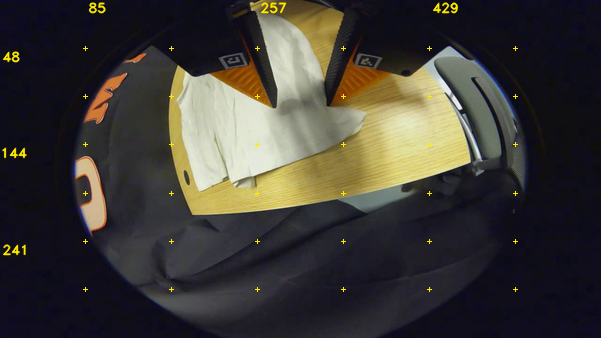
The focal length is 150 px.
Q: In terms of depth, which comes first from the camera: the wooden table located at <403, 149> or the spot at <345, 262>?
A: the wooden table located at <403, 149>
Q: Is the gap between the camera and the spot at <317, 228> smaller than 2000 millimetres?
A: yes
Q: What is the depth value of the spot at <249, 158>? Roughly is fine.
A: about 213 millimetres
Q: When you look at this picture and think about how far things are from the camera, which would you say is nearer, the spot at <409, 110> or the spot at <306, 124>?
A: the spot at <409, 110>
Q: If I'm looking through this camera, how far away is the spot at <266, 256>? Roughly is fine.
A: about 474 millimetres
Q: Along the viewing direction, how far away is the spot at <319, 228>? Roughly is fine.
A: about 687 millimetres
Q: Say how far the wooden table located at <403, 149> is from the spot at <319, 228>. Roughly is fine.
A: about 674 millimetres
